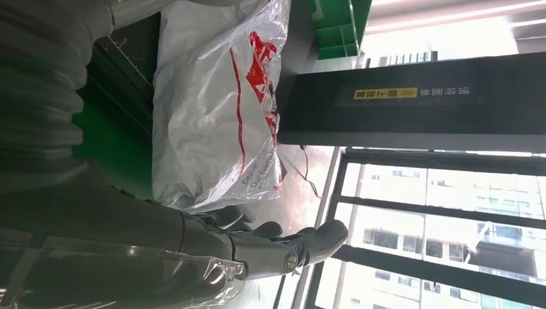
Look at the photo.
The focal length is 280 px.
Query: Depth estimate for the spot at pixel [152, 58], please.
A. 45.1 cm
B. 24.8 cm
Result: B
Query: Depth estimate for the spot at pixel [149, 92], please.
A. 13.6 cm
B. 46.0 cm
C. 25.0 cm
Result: C
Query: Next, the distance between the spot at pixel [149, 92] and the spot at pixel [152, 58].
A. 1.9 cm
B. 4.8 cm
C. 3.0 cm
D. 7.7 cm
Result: C
